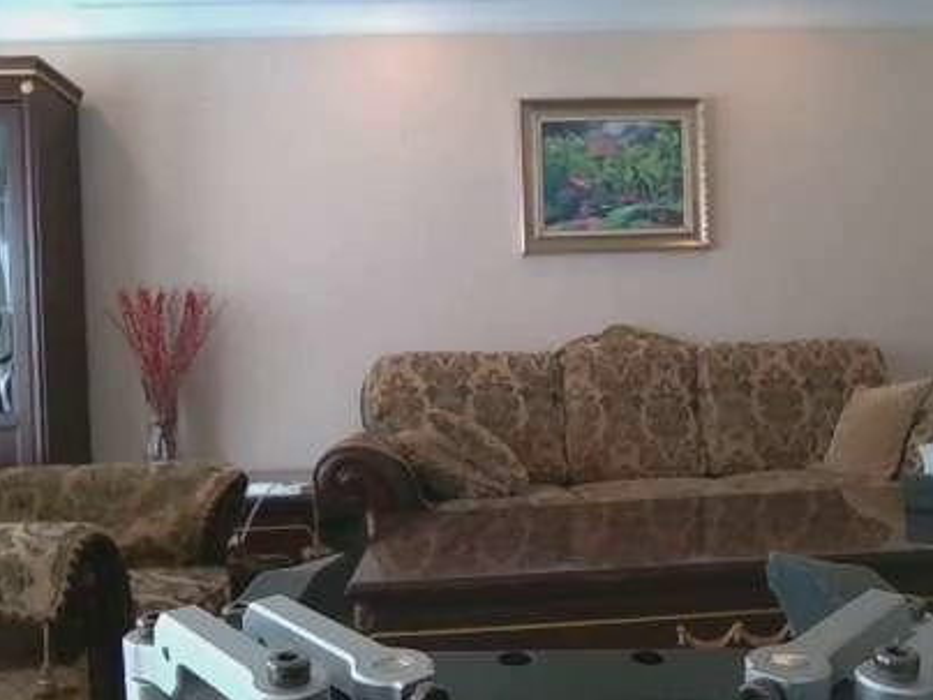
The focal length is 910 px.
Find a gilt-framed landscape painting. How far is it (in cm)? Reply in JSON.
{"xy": [615, 174], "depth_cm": 371.2}
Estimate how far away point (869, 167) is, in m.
3.786
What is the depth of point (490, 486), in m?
2.880
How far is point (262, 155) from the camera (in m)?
3.609
